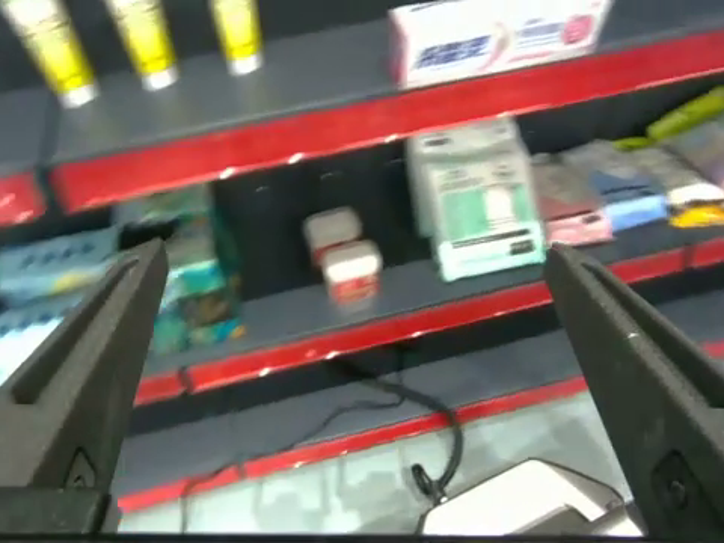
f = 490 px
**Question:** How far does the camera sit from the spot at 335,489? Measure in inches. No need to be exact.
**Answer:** About 43in from the camera.

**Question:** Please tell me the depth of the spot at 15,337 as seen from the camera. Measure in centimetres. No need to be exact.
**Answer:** The camera is 66cm from the spot at 15,337.

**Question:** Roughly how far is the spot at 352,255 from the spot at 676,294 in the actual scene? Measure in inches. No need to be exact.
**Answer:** Roughly 38in in a straight line.

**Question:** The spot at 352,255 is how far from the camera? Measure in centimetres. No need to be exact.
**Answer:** 77cm.

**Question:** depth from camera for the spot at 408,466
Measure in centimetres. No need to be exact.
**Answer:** I'd estimate 111cm.

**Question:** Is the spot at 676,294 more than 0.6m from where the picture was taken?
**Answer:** yes

